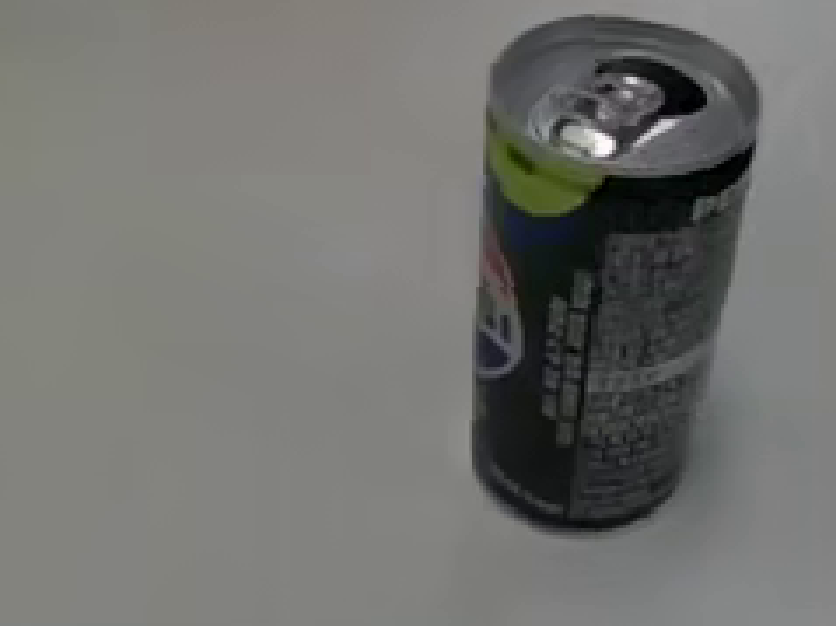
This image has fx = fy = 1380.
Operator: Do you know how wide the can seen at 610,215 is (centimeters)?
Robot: Approximately 5.1 centimeters
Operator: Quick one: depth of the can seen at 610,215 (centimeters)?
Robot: Approximately 25.1 centimeters
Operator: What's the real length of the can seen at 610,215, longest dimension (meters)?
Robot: Approximately 0.110 meters
